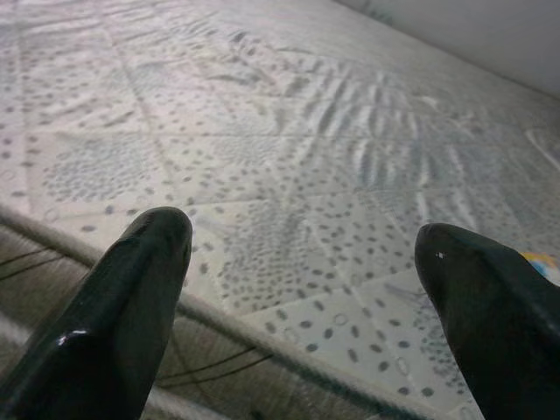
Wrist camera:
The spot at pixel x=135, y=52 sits 46.1cm from the camera.
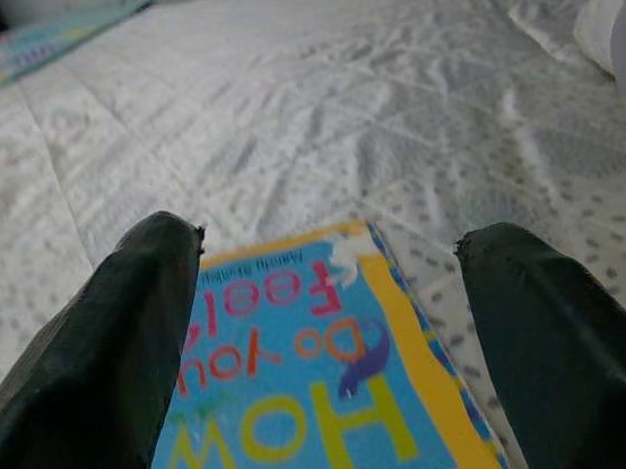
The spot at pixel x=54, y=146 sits 56.5cm from the camera.
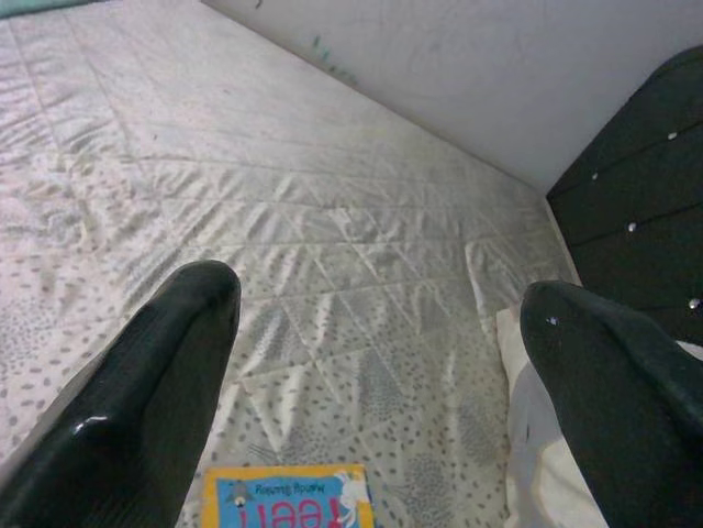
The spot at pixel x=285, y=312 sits 58.4cm from the camera.
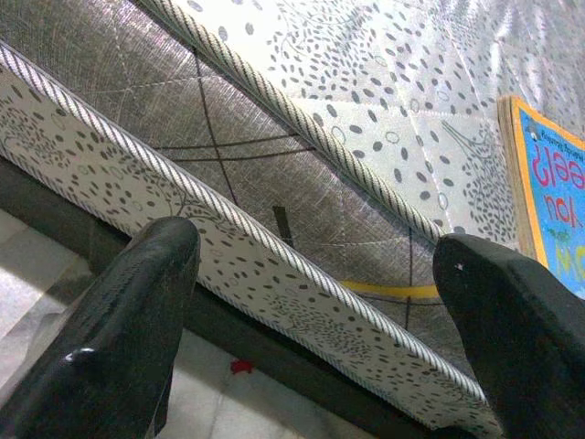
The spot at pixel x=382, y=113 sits 23.3cm from the camera.
